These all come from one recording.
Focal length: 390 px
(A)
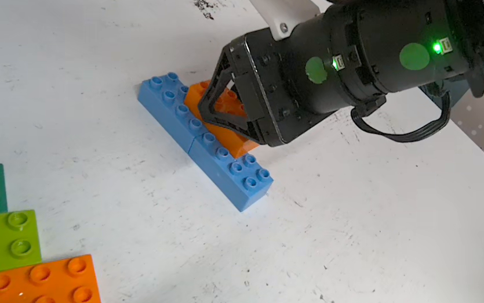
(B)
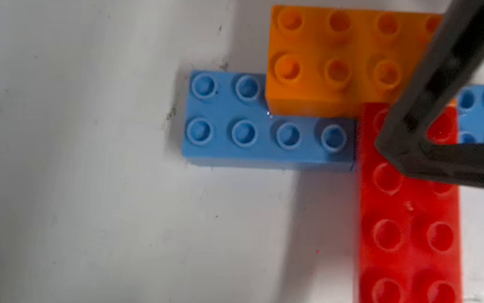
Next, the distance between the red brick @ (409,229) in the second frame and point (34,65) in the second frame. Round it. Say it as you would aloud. Seventeen centimetres.
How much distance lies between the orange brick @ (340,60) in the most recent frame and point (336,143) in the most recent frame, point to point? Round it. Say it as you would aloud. Three centimetres.
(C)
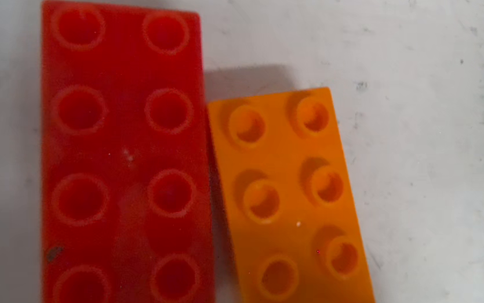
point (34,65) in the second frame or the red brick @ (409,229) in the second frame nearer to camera The red brick @ (409,229) in the second frame.
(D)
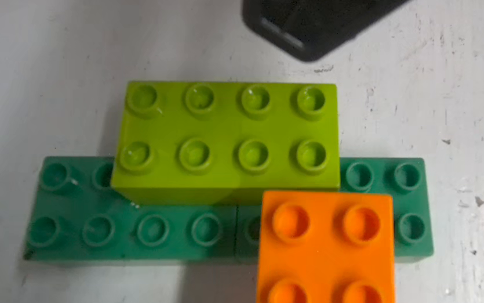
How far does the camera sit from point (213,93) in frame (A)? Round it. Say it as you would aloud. Thirty centimetres.
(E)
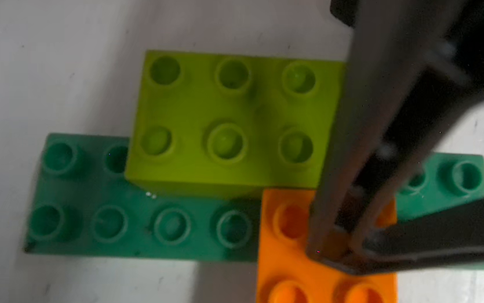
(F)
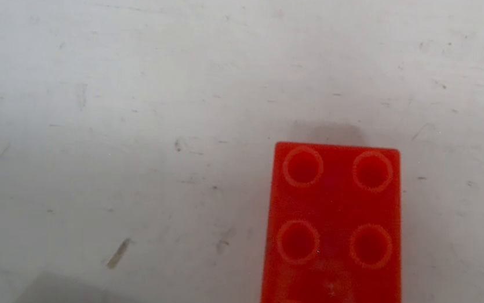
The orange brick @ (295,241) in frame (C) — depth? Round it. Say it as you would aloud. Nine centimetres.
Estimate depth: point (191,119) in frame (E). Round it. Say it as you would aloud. Ten centimetres.
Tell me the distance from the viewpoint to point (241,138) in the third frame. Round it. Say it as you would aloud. Nine centimetres.
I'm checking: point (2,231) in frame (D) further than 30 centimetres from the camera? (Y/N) N.
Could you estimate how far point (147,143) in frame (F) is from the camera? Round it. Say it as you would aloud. Twelve centimetres.
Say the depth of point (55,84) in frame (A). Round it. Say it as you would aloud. Thirty-three centimetres.
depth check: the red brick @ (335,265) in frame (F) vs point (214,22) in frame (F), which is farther Point (214,22) in frame (F).
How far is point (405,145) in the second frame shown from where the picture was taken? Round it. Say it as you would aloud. Ten centimetres.
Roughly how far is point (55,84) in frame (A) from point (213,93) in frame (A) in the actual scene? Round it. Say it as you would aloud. Twelve centimetres.
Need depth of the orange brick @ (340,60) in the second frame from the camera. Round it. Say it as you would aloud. Twelve centimetres.
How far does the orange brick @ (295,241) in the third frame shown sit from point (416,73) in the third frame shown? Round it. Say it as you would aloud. Seven centimetres.
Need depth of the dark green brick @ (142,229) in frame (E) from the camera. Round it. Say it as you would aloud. Eleven centimetres.
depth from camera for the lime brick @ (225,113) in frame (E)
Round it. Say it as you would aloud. Ten centimetres.
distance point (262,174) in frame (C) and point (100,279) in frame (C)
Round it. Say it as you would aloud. Four centimetres.
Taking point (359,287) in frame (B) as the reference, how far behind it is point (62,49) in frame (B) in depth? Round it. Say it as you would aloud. Eight centimetres.
